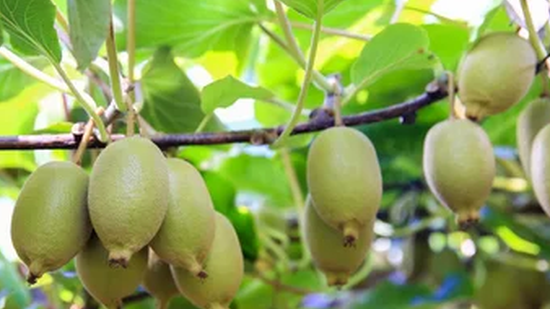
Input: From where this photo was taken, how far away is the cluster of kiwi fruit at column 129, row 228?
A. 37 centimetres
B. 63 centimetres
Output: B. 63 centimetres
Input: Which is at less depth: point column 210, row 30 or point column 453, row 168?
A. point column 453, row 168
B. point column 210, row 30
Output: A. point column 453, row 168
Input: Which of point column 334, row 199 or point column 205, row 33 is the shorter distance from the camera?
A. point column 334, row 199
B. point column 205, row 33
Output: A. point column 334, row 199
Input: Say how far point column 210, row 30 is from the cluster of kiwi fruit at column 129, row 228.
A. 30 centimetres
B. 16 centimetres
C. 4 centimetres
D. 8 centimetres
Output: A. 30 centimetres
